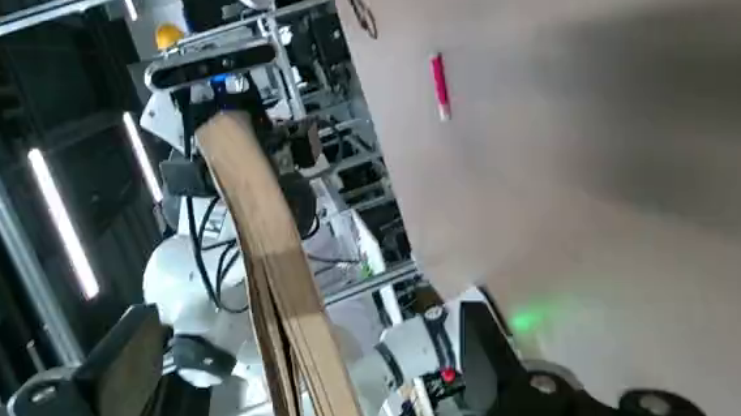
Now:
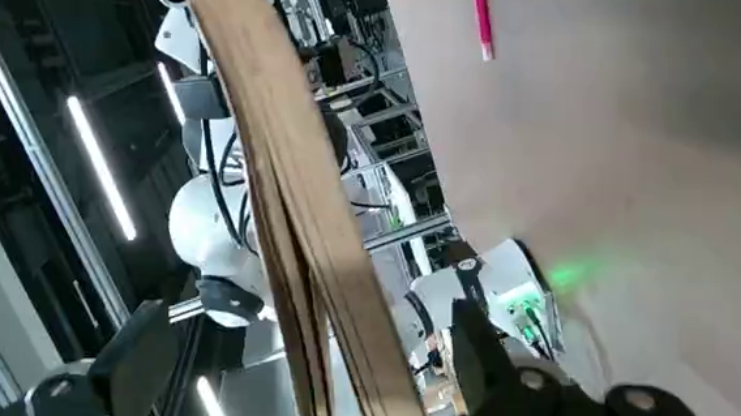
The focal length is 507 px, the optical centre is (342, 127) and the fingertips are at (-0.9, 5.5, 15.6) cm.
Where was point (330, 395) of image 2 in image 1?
out of view
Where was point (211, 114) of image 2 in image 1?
[195, 192]
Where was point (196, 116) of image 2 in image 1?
[180, 193]
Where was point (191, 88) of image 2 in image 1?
[176, 170]
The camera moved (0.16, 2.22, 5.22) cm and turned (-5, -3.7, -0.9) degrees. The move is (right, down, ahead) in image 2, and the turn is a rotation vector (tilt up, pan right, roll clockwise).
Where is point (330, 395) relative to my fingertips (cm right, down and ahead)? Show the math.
Same point in image 1: out of view, so can't triangulate
Depth by eye ≈ 14.9 cm
Right of the camera = (x - centre x) · depth / focal length = (330 - 342) · 14.9 / 507 = -0.4 cm
Down from the camera = (y - centre y) · depth / focal length = (395 - 127) · 14.9 / 507 = 7.9 cm
From the fingertips = (right, down, depth) - fingertips = (-0.4, 7.9, 14.9) - (-0.9, 5.5, 15.6) = (0.5, 2.4, -0.7) cm
Between the fingers? no
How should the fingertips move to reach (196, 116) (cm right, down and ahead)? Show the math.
Same point in image 1: (180, 193)
Lens distortion: small
Without the rotation = (180, 193) rotated by (5, 3.7, 0.9) degrees = (216, 145)
Parallax in y = 145 - 116 = 29 px
Pixels from centre = 145 - 127 = 18 px
Depth = (focal length · move down - pixels from centre · move ahead) / parallax = (507 · 2.22 - 18 · 5.22) / 29 = (1125.54 - 93.96) / 29 = 1031.58 / 29 = 35.6 cm
Right of the camera = (x - centre x) · depth / focal length = (196 - 342) · 35.6 / 507 = -10.3 cm
Down from the camera = (y - centre y) · depth / focal length = (116 - 127) · 35.6 / 507 = -0.8 cm
From the fingertips = (right, down, depth) - fingertips = (-10.3, -0.8, 35.6) - (-0.9, 5.5, 15.6) = (-9.4, -6.3, 20.0) cm
Between the fingers? no
